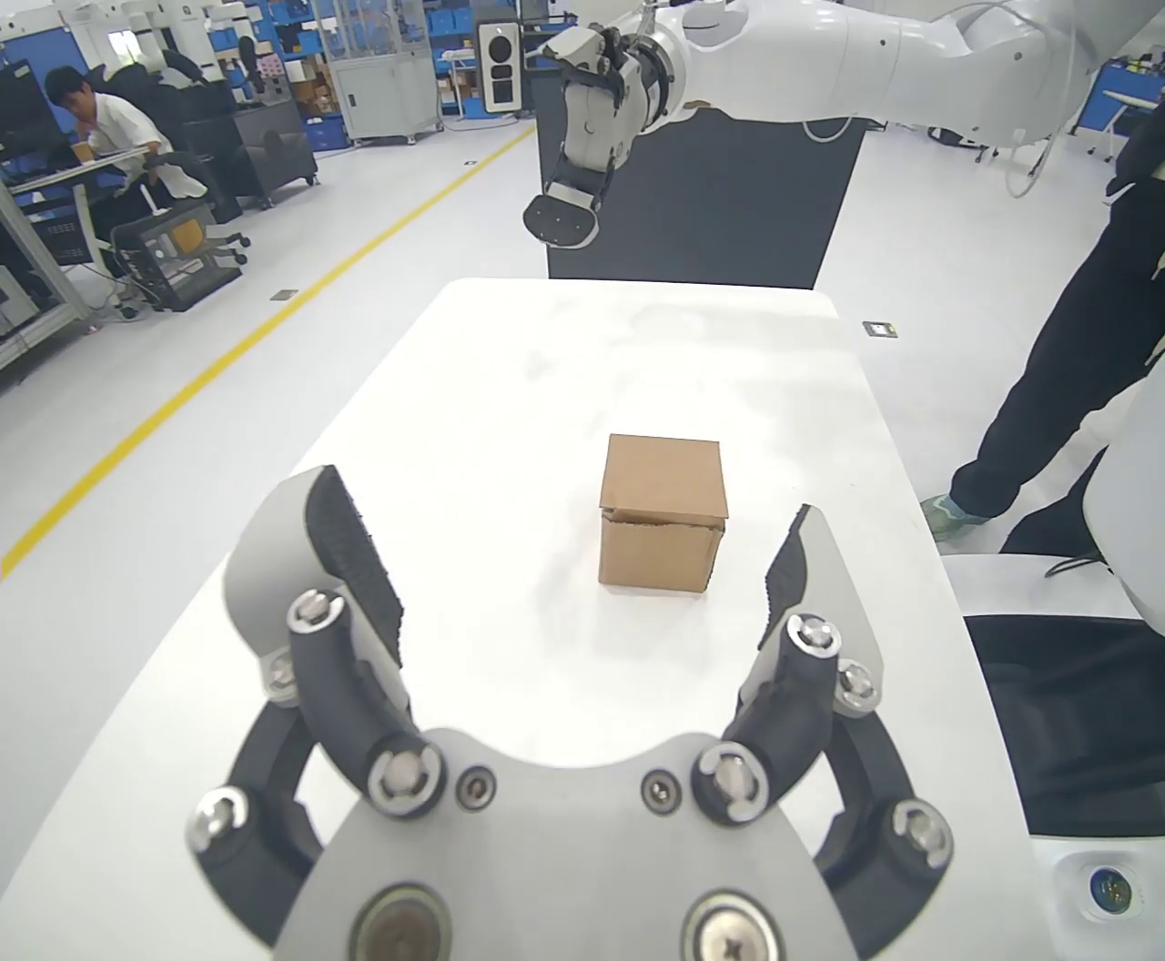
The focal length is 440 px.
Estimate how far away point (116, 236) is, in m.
1.951
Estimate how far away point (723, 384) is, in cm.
49.8
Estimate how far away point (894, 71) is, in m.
0.337
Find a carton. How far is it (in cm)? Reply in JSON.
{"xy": [665, 505], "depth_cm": 27.3}
